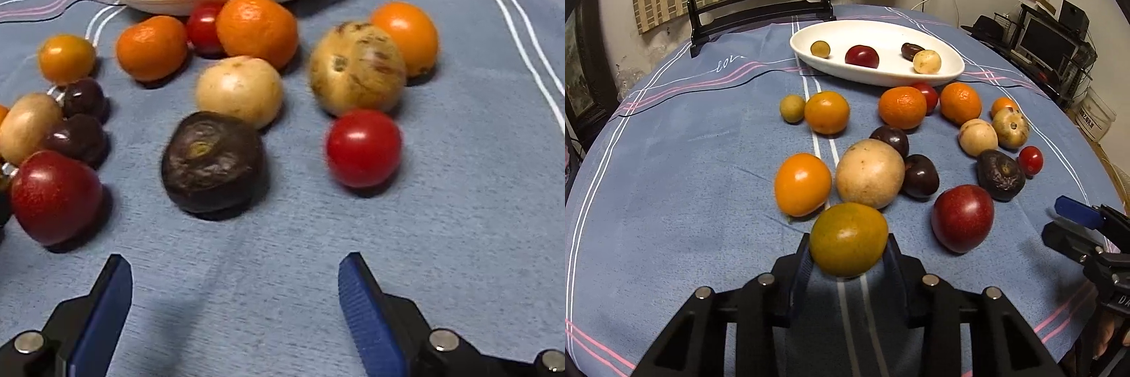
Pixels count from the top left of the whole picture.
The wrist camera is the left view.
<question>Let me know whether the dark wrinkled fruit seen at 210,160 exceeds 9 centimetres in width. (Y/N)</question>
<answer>N.</answer>
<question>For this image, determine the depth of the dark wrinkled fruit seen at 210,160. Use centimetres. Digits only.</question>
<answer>15.7</answer>
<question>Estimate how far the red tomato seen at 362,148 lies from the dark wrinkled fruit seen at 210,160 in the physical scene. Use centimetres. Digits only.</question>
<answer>5.8</answer>
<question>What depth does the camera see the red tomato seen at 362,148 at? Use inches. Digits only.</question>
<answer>5.6</answer>
